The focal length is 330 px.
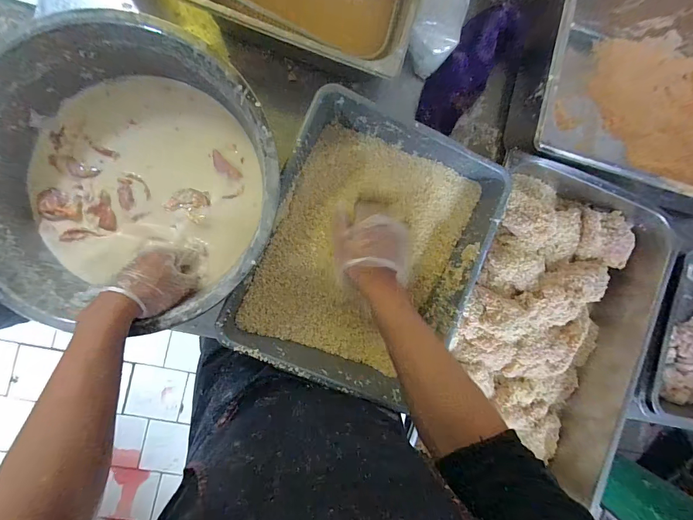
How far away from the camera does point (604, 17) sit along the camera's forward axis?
0.56 metres

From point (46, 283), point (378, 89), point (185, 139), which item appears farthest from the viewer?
point (378, 89)

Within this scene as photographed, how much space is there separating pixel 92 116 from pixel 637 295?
2.922 feet

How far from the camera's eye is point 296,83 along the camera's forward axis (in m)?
0.53

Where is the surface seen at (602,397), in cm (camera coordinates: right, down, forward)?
(43.1, 23.0, 56.4)

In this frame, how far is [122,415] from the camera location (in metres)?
1.22

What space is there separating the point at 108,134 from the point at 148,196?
0.318ft

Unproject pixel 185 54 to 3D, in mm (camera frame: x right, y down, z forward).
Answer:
(-198, -254, 402)

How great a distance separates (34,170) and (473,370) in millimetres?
697

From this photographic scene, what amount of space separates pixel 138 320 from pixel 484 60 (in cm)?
63.3

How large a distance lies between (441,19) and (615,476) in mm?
1336

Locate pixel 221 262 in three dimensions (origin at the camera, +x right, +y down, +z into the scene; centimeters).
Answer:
(-17.8, 0.3, 47.1)

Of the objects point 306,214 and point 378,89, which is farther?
point 378,89

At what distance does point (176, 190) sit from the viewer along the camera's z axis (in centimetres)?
47.1

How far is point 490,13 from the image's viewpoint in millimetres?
506

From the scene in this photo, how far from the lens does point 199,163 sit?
47.0cm

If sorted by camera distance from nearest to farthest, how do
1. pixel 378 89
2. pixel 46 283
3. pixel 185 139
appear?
1. pixel 46 283
2. pixel 185 139
3. pixel 378 89

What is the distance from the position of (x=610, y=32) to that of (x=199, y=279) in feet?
2.61

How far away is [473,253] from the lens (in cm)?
47.1

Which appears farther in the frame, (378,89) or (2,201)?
(378,89)

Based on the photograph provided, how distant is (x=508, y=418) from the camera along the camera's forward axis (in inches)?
21.38

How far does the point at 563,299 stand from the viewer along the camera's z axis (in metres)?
0.52
